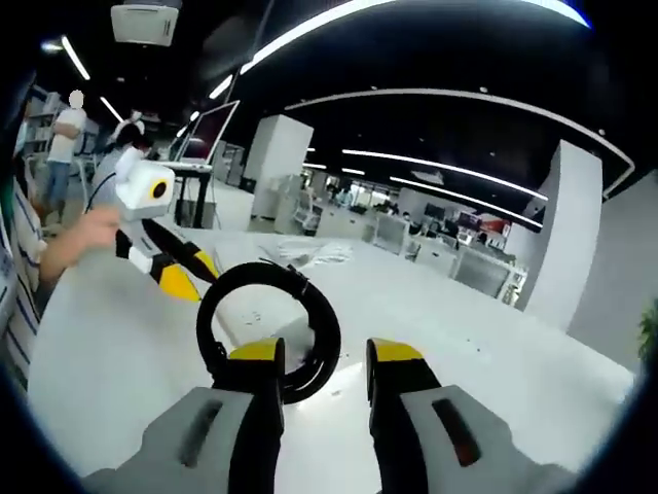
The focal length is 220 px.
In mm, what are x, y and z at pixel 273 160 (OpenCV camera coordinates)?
(-1132, -1831, 4277)

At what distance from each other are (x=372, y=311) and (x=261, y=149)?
4748 mm

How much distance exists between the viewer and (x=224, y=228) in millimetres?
1973

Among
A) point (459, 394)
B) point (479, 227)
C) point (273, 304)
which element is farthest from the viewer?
point (479, 227)

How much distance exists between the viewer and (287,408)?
6.05 inches

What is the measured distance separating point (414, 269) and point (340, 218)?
7.243 feet

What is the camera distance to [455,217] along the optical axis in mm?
4339

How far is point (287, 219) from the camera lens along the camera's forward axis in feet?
12.341

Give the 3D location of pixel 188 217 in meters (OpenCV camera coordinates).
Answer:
(-1.287, -0.266, 1.718)

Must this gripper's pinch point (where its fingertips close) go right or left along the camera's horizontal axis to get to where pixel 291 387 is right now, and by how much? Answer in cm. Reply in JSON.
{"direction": "left", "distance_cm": 3.5}

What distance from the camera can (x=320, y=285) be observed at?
440 mm

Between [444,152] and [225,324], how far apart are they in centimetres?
456.7

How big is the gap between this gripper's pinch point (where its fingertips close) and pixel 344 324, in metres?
0.204

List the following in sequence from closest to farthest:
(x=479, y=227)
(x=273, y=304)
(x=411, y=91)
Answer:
(x=273, y=304)
(x=411, y=91)
(x=479, y=227)

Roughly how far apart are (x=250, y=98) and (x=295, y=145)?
1552 mm

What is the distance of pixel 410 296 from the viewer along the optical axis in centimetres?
50.6

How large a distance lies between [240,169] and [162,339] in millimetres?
5450

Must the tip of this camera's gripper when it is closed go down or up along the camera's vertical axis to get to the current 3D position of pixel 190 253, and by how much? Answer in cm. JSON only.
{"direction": "up", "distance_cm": 4.6}

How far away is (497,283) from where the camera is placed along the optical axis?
1.114 metres

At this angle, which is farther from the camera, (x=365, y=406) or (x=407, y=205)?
(x=407, y=205)

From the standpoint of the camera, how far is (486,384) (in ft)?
0.679

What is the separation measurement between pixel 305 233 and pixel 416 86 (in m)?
2.796

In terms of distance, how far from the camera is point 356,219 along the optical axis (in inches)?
110.37

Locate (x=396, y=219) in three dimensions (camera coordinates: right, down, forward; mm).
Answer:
(762, -294, 2315)

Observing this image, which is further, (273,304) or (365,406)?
(273,304)

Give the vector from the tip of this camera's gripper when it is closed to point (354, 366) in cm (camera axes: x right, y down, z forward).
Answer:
(2.1, 8.7, 10.1)

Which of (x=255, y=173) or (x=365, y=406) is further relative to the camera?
(x=255, y=173)
